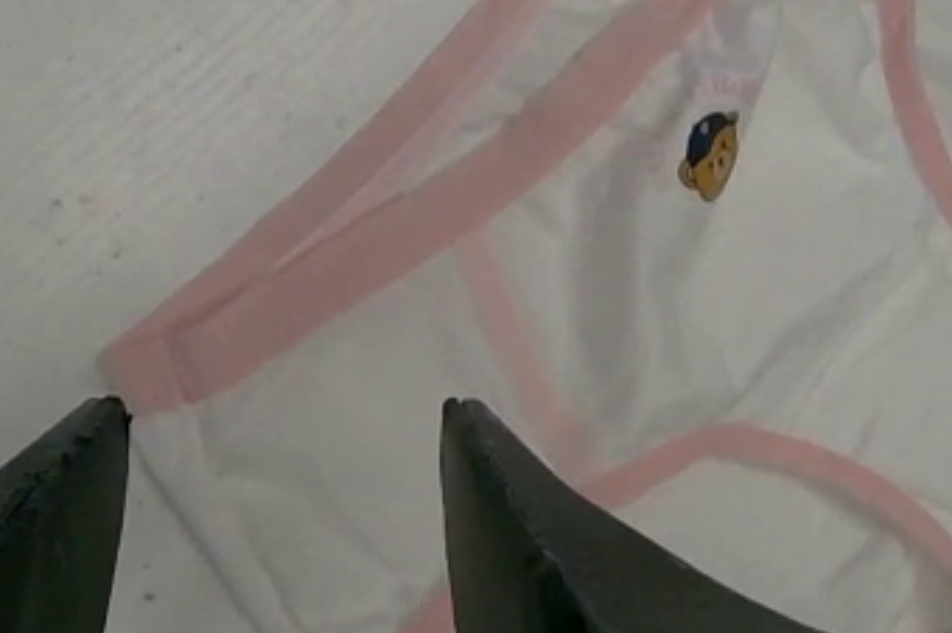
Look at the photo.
**gripper needs to avoid the small bear badge — move left or right?**
Left.

**The gripper should back off from the fabric at <768, 194>; which way should it move sideways?**
Left.

**Moving the gripper 0.07 m ahead, are its fingertips carried past the fabric at <768, 194>? True or false?**
False.

**Would the fingertips go beyond being level with the small bear badge if the gripper moved 0.07 m the way it points? True or false?**
False.

